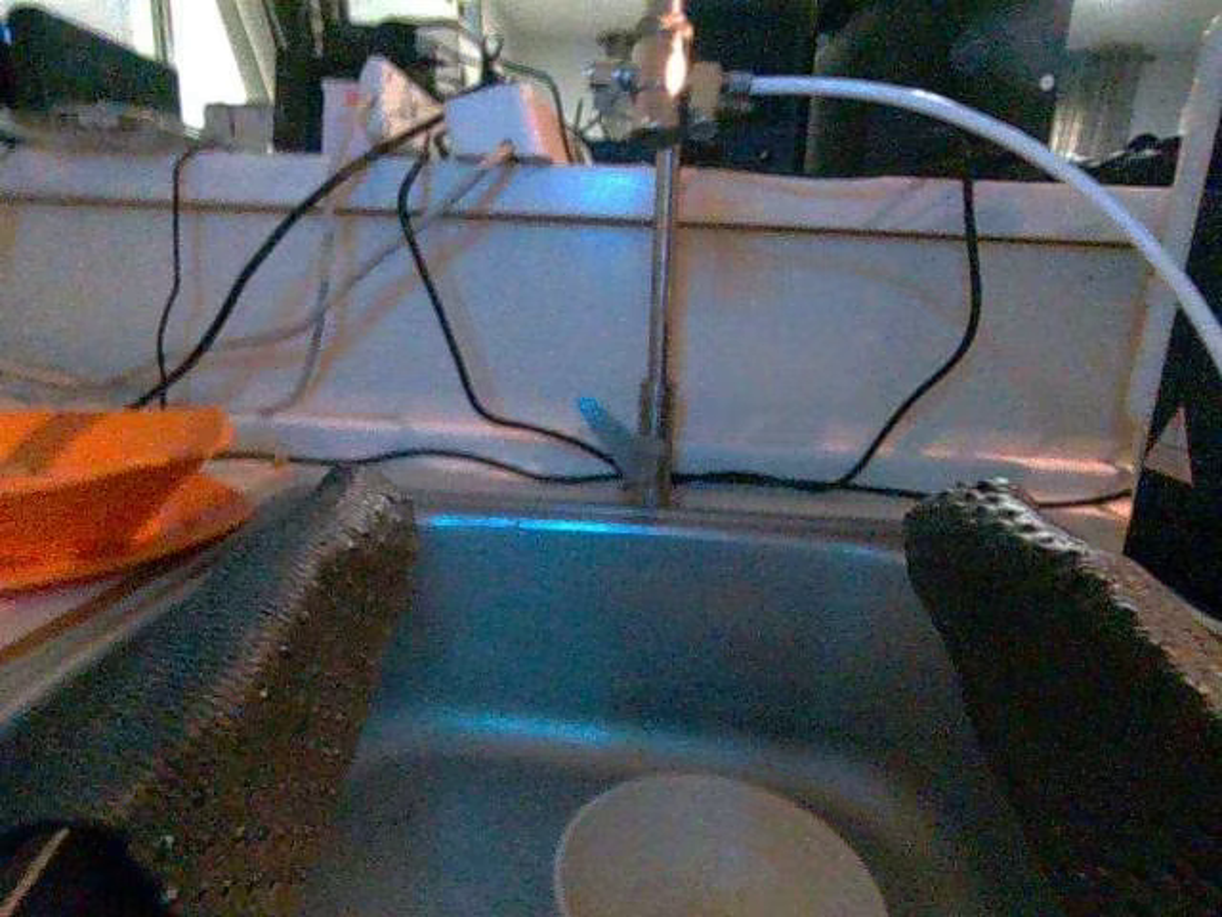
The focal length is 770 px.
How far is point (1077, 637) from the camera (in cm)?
7.0
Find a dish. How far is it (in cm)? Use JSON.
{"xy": [718, 851], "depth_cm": 40.6}
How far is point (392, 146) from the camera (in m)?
0.533
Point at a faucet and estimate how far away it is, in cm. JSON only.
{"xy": [659, 289], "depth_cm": 51.1}
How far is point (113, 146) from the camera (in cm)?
53.8
